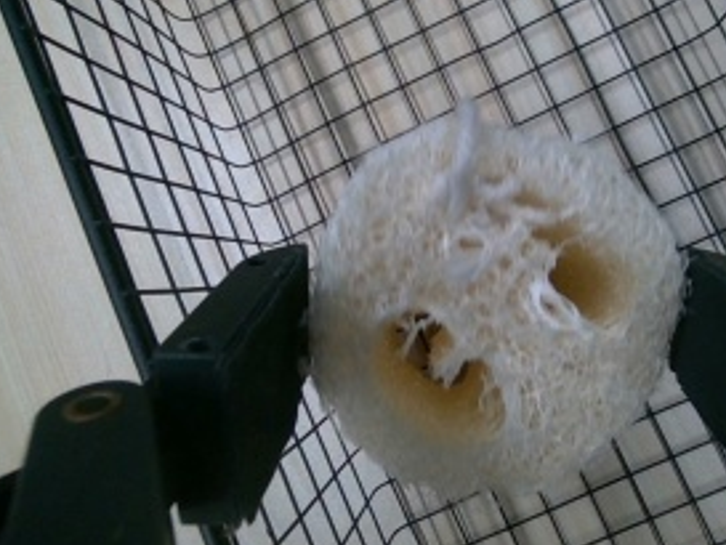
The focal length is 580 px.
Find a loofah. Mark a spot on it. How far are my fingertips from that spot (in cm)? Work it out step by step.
Where the fingertips would meet: pixel (480, 272), depth ~ 11.2 cm
Loofah: pixel (495, 299), depth ~ 7.6 cm
Forward = object depth - fingertip depth = 7.6 - 11.2 = -3.6 cm
Right of the fingertips ~ -0.1 cm
Down from the fingertips ~ 0.1 cm
Distance = sqrt(forward**2 + right**2 + down**2) = sqrt((-3.6)**2 + (-0.1)**2 + 0.1**2) = 3.6 cm
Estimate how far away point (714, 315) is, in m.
0.081
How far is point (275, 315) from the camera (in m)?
0.078
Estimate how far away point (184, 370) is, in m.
0.063
